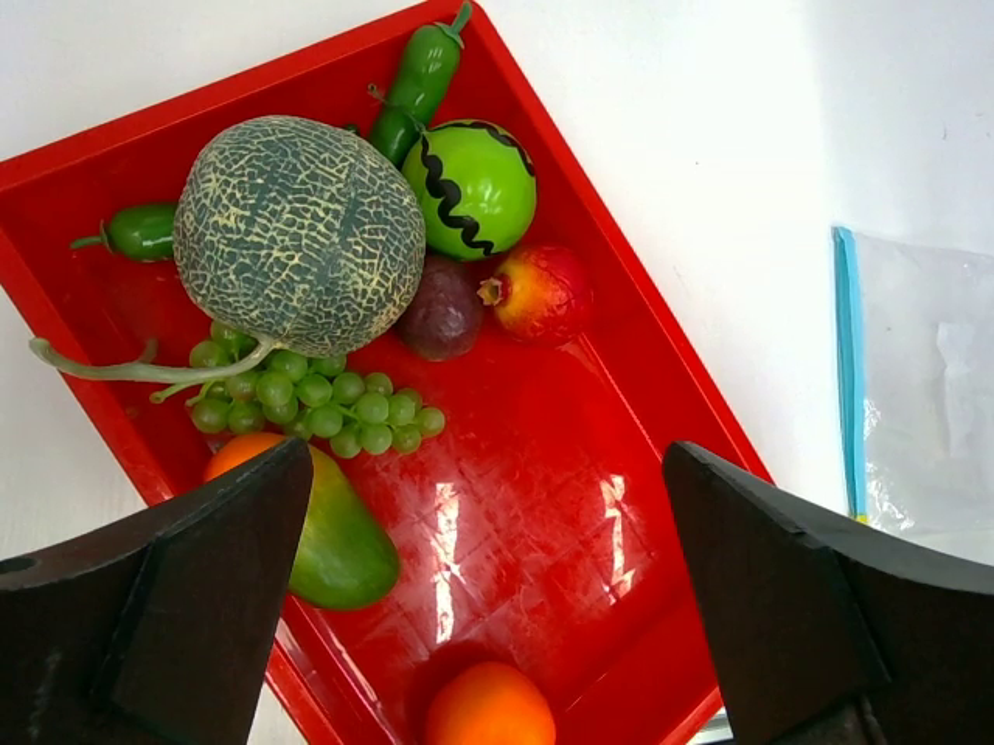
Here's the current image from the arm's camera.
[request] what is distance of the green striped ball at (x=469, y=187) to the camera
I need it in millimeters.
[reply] 333 millimeters
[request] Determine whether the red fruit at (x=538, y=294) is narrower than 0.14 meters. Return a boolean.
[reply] true
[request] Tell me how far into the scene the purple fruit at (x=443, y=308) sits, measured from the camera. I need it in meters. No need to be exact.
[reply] 0.35 meters
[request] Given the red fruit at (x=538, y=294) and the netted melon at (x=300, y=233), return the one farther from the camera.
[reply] the red fruit
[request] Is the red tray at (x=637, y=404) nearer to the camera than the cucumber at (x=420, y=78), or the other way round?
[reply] the cucumber
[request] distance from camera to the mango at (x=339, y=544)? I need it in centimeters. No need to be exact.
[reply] 31 centimeters
